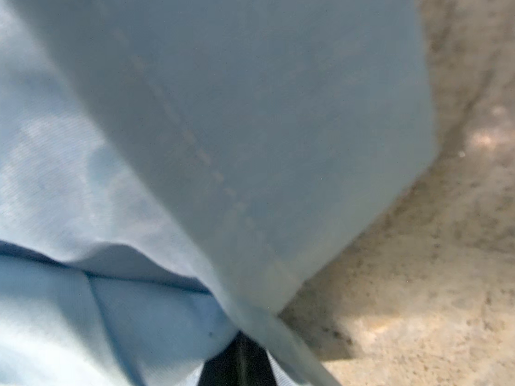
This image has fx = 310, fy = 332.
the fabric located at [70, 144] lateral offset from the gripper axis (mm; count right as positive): -34
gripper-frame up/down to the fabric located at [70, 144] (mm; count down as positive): -59
